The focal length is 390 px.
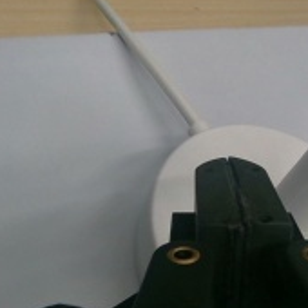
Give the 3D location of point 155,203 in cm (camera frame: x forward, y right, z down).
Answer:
(13.7, 0.1, 1.7)

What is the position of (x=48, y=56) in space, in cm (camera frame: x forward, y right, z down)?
(21.2, -5.4, -5.0)

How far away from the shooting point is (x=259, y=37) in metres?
0.272

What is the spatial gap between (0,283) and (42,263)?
0.049 feet

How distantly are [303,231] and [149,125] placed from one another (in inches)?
4.16

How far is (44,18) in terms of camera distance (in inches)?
10.39

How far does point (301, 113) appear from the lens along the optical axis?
234 millimetres

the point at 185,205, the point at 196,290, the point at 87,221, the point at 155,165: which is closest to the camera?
the point at 196,290

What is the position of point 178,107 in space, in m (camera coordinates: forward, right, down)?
(0.193, 0.012, -0.022)

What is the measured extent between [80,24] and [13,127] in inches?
4.54

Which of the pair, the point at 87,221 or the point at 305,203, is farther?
the point at 87,221

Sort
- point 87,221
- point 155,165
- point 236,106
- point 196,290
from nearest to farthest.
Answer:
point 196,290
point 87,221
point 155,165
point 236,106

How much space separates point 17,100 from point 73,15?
0.107 metres

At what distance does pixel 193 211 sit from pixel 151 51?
12.7 centimetres

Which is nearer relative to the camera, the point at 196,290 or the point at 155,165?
the point at 196,290

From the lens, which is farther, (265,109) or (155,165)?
(265,109)

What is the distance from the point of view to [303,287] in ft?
0.197

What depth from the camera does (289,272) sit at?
6.6cm

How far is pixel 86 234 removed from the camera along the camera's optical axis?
0.158 metres

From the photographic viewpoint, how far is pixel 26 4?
0.882 ft

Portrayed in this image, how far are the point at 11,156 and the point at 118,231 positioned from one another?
5.5cm

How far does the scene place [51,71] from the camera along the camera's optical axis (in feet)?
0.677

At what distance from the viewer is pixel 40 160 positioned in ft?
0.570
